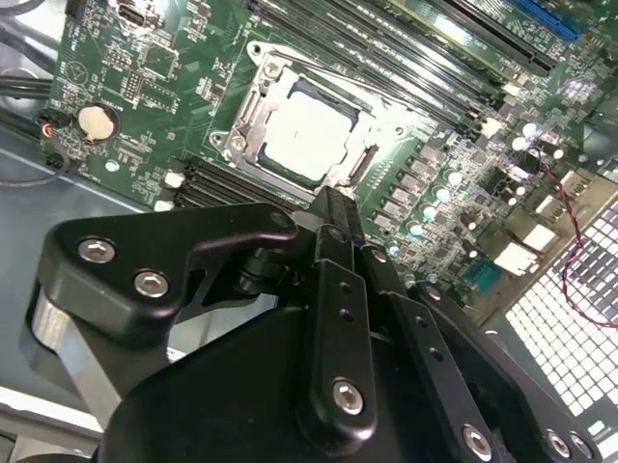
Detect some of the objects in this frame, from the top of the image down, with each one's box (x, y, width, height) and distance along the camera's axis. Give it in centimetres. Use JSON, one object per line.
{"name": "blue connector slot", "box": [507, 0, 73, 41], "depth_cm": 20.0}
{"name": "black memory slot", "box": [430, 0, 126, 77], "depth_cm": 20.1}
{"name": "green motherboard", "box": [49, 0, 569, 295], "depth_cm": 22.8}
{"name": "black memory slot", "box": [331, 0, 162, 103], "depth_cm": 20.8}
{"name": "black memory slot", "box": [314, 0, 166, 112], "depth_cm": 21.8}
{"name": "black memory slot", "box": [357, 1, 149, 91], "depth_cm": 21.4}
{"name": "black memory slot", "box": [252, 4, 213, 129], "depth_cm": 21.6}
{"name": "black cable", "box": [0, 16, 60, 34], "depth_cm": 21.9}
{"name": "black cable", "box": [0, 24, 55, 50], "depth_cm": 22.7}
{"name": "black cable", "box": [0, 76, 52, 14], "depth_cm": 22.9}
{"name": "black cable", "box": [0, 87, 50, 13], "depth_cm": 23.1}
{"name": "black cable", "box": [0, 133, 70, 55], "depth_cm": 23.6}
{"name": "black memory slot", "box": [182, 162, 117, 50], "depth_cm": 24.6}

